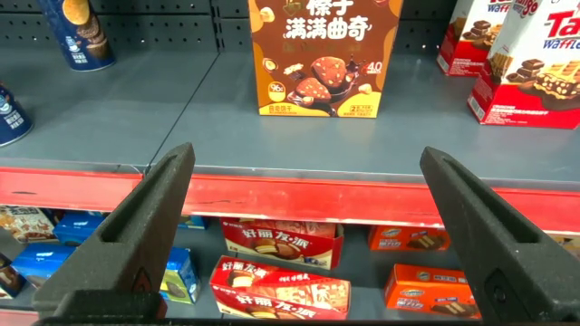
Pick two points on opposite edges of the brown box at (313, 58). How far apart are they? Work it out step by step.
Actual size: about 13.5 cm
Edge pixels: (255, 58), (389, 58)
Apparent size = 389 - 255 = 134 px
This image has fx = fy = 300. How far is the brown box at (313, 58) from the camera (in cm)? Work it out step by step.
Depth = focal length * actual size / apparent size = 300 * 13.5 / 134 = 30.2 cm
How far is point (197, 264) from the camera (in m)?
0.67
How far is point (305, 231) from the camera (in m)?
0.60
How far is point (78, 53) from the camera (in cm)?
43.5
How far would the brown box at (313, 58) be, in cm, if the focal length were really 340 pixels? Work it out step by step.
Depth = focal length * actual size / apparent size = 340 * 13.5 / 134 = 34.3 cm
